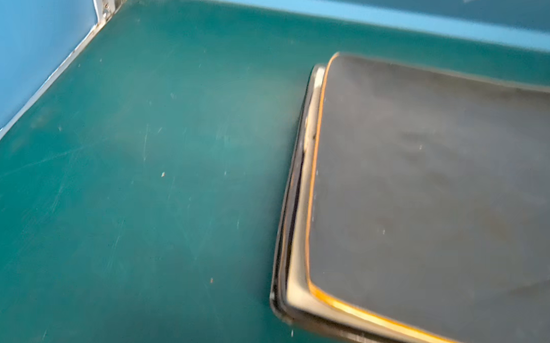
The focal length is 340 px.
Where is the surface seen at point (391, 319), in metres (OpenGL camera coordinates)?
(0.046, -0.059, -0.159)

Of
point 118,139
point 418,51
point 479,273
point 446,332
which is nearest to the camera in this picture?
point 446,332

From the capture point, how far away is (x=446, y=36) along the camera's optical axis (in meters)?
0.400

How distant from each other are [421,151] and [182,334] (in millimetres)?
167

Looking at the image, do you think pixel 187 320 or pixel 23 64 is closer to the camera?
pixel 187 320

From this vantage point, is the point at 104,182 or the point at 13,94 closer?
the point at 104,182

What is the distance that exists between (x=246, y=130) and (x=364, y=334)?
152 mm

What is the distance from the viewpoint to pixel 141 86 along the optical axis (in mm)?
275

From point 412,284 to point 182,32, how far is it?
28.5 centimetres

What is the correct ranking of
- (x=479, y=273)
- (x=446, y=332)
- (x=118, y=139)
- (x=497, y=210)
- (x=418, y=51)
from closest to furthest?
1. (x=446, y=332)
2. (x=479, y=273)
3. (x=497, y=210)
4. (x=118, y=139)
5. (x=418, y=51)

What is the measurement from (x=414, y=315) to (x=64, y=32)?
402mm

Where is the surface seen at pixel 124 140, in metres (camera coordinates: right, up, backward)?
(-0.113, 0.022, -0.236)

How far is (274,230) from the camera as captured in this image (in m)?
0.216

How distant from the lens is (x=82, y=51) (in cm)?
29.5

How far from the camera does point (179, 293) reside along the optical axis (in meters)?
0.179

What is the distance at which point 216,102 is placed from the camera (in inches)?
10.90

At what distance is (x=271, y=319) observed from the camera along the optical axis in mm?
183

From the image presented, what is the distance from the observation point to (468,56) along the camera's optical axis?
0.379 meters

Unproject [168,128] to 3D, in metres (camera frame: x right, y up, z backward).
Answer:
(-0.083, 0.031, -0.251)

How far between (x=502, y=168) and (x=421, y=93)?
2.49 inches

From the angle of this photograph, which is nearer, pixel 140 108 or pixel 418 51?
pixel 140 108

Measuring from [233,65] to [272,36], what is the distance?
0.064 meters

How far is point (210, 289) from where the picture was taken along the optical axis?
184mm
